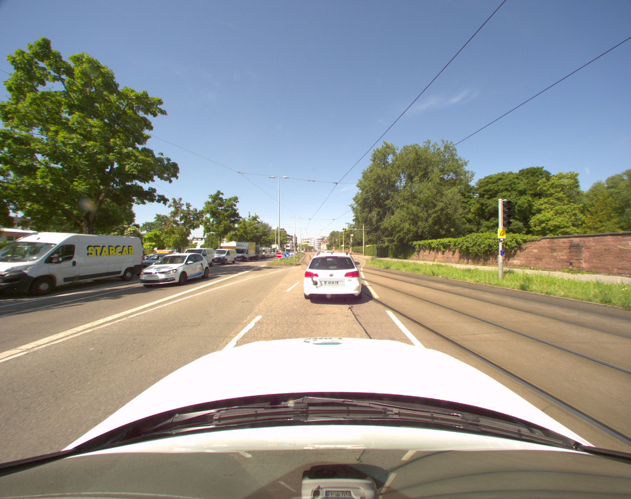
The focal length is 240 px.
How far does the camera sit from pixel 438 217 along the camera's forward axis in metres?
33.4

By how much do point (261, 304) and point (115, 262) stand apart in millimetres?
10592

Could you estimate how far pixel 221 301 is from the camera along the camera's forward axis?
23.4 feet

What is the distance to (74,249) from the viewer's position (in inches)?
406

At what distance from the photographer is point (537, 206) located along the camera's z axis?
53.5m

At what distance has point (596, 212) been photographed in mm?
46343

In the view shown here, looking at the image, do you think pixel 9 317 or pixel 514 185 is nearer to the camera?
pixel 9 317

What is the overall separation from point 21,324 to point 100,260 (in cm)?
778

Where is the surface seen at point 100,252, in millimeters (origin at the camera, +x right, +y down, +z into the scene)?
(-10669, 215, 11498)

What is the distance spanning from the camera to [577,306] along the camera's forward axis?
5930 mm

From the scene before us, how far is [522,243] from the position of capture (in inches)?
627

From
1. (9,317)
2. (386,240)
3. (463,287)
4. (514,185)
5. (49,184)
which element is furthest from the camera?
(514,185)

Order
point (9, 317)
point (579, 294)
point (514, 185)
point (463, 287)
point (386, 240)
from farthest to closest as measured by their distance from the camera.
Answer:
point (514, 185)
point (386, 240)
point (463, 287)
point (579, 294)
point (9, 317)

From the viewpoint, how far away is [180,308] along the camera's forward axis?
20.6ft

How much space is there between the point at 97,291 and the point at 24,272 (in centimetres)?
214

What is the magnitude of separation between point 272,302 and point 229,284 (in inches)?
185

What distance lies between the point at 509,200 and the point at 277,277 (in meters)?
64.9

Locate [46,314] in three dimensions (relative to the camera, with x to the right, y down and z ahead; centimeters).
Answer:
(-692, 166, 599)

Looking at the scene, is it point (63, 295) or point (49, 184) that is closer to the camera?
point (63, 295)

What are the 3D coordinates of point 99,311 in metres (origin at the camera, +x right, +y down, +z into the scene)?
(-5.61, 1.59, 6.01)

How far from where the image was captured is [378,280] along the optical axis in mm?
11462

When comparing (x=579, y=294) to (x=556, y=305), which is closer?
(x=556, y=305)

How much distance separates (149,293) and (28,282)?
180 inches
